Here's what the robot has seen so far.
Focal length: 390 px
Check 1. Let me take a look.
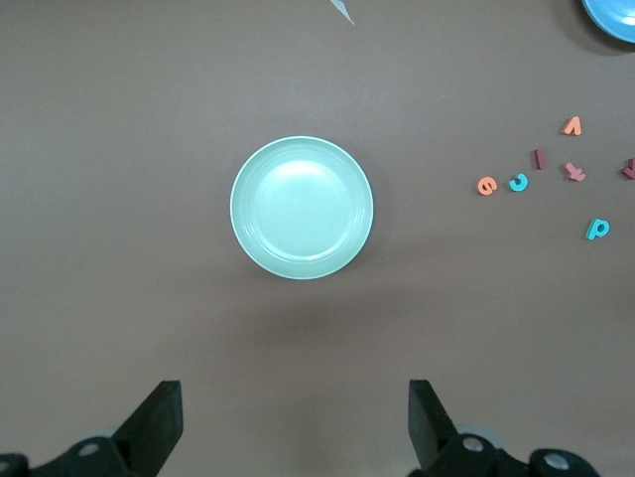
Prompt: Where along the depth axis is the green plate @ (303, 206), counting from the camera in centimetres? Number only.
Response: 54.7

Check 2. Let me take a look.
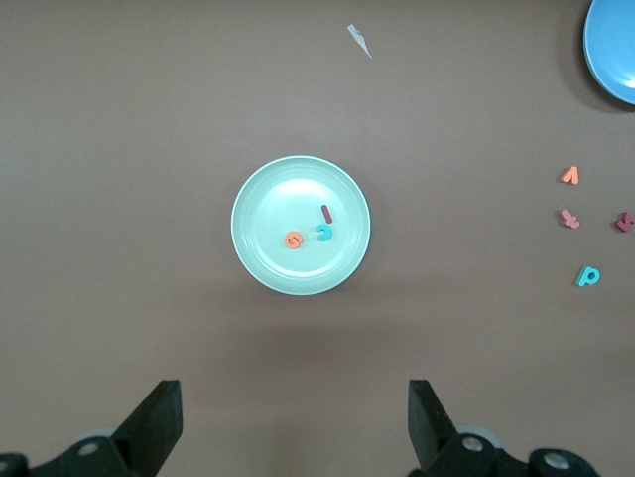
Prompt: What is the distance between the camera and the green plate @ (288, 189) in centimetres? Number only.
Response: 55.4

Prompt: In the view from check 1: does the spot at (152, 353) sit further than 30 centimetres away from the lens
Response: Yes

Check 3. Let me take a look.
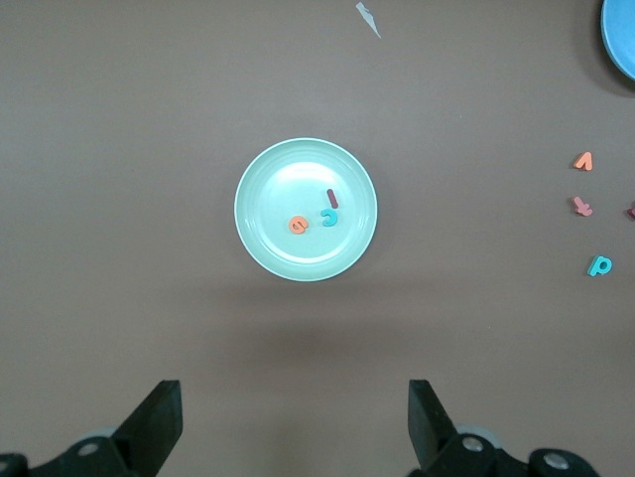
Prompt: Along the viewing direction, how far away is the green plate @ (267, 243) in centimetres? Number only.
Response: 54.6

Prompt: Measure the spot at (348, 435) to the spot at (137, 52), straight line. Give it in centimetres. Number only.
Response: 63.8

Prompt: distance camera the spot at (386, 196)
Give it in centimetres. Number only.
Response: 54.9

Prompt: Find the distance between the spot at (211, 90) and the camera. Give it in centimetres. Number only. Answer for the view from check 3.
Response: 53.2

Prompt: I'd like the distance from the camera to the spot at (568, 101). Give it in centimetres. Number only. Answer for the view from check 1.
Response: 53.3

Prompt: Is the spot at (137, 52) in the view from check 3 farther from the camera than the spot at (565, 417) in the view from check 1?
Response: No

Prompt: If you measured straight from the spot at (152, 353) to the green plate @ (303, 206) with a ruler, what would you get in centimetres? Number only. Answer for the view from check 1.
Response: 32.4

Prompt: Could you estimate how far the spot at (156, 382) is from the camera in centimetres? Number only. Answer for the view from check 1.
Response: 59.4

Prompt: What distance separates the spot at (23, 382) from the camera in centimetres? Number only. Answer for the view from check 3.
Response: 58.5

